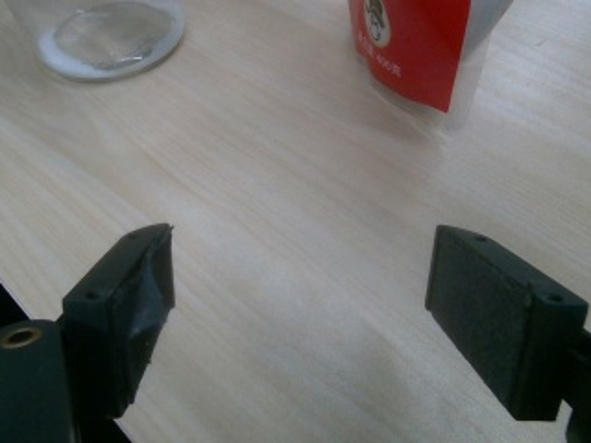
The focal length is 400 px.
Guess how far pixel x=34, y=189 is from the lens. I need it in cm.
About 15.5 cm.
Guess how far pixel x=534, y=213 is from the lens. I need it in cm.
About 15.7 cm.
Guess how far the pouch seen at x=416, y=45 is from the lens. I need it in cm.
About 15.2 cm.
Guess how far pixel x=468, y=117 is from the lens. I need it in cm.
About 18.2 cm.
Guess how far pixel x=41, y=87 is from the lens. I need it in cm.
About 18.6 cm.
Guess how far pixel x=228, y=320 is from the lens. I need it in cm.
About 12.9 cm.
